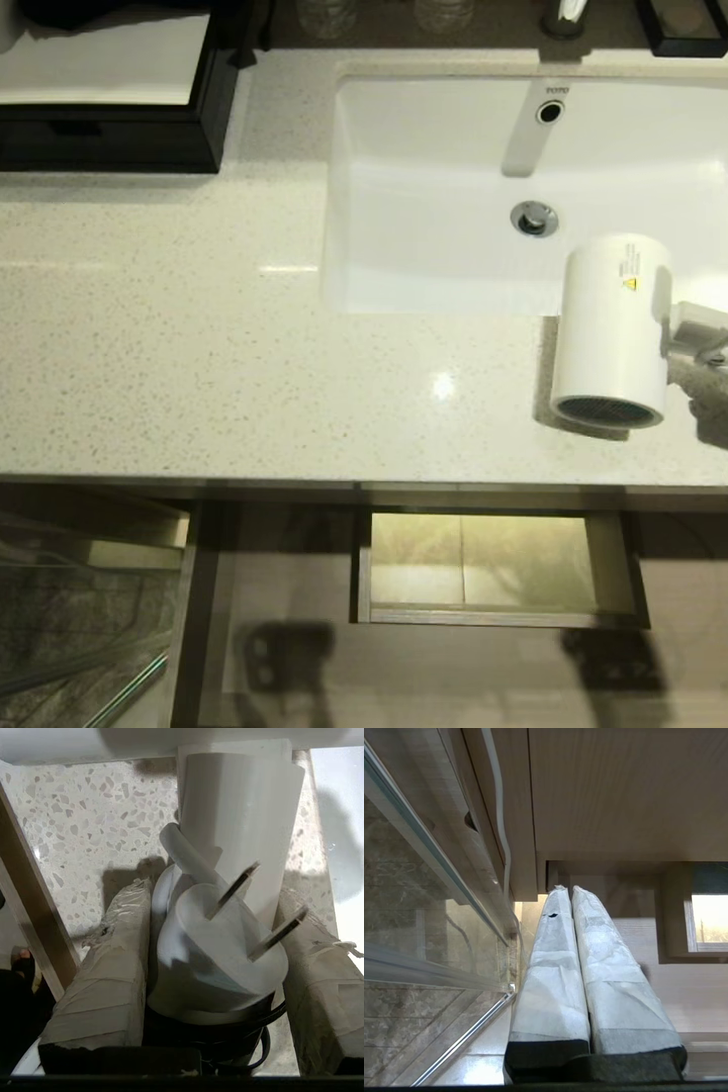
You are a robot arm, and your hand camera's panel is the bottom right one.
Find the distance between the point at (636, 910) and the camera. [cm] Close to 72.6 cm.
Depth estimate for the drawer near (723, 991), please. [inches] Depth: 28.0 in.
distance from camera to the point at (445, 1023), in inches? Looks like 32.1 in.
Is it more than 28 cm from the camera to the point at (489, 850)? yes
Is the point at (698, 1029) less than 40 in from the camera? yes
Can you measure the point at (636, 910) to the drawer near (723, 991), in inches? Straight line: 10.0 in.
